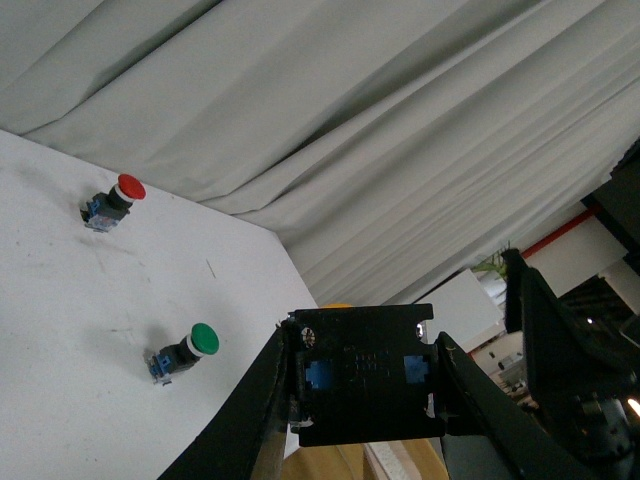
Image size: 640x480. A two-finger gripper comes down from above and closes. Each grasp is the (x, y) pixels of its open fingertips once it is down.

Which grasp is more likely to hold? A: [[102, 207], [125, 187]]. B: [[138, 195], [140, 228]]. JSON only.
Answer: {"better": "A", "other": "slips"}

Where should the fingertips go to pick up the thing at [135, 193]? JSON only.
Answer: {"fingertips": [[99, 181], [135, 216]]}

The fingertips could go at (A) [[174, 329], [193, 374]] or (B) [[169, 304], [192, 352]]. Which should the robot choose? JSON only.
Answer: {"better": "A", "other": "finger_hits_object"}

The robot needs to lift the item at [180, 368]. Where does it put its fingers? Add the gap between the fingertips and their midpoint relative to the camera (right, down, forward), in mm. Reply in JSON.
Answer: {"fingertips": [[171, 329], [201, 373]], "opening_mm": 61, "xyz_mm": [-152, 120, 453]}

